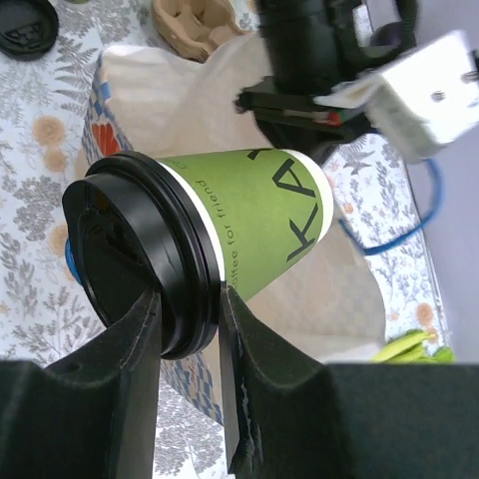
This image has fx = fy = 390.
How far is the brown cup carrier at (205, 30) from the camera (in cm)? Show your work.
Actual size ≈ 12.0 cm
Edge pixels: (158, 30), (242, 30)
Size in the image = 242 − 158 = 84 px
Depth = focal length × actual size / size in the image = 390 × 12.0 / 84 = 55.7 cm
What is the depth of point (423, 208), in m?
0.707
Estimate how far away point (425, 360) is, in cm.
66.6
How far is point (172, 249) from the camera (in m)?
0.136
